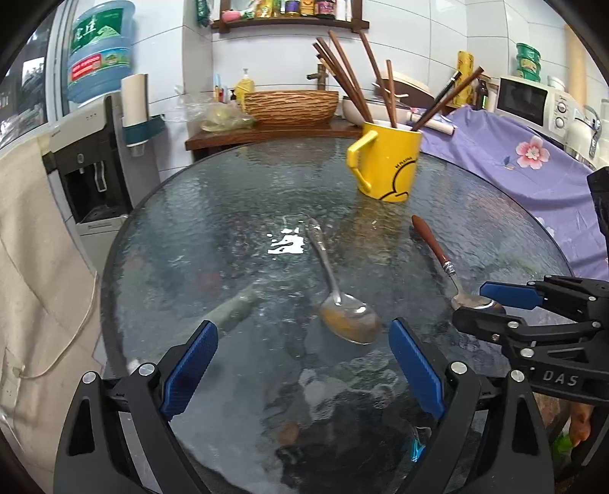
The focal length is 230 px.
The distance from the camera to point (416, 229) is 10 in.
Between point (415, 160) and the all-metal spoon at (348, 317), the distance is 9 in.
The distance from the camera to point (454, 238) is 10 in.
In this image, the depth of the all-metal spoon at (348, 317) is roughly 6 in.
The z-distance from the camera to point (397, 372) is 5 in.
